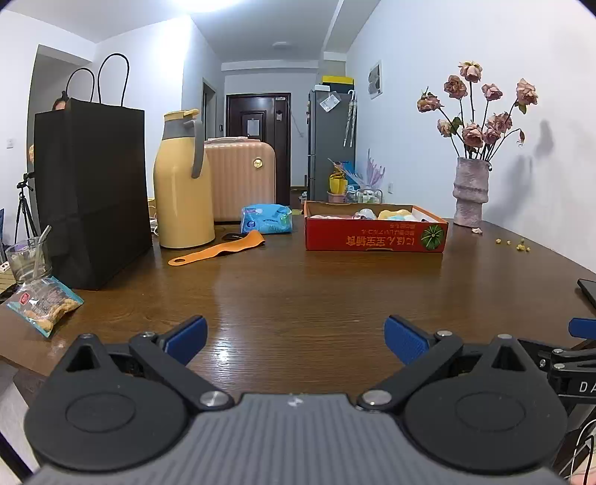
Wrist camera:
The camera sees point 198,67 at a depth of 9ft.
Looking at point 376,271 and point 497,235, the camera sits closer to point 376,271.
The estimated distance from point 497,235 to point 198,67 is 12ft.
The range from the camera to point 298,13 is 8ft.
